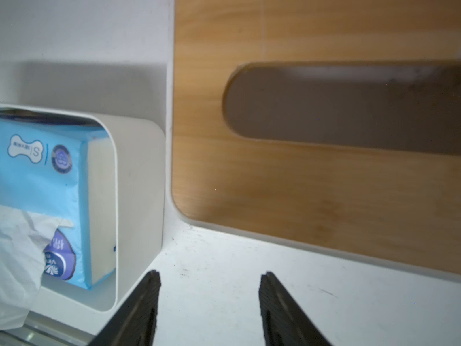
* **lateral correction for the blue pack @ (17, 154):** left
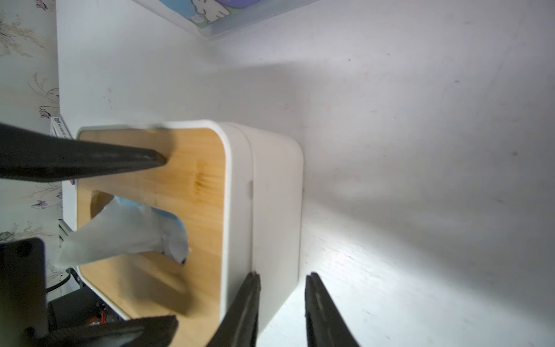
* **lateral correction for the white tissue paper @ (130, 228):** left
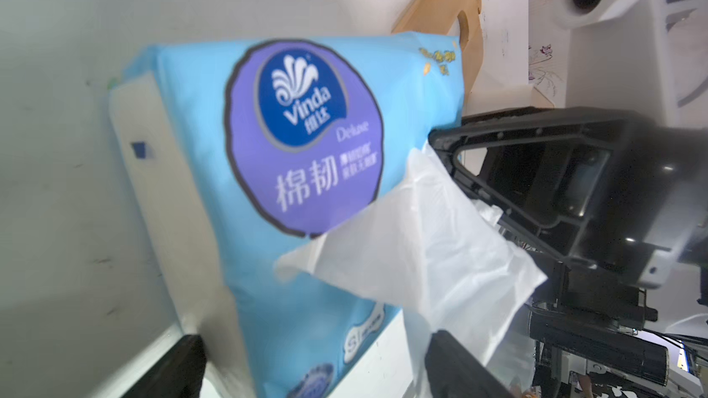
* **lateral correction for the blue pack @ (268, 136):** left
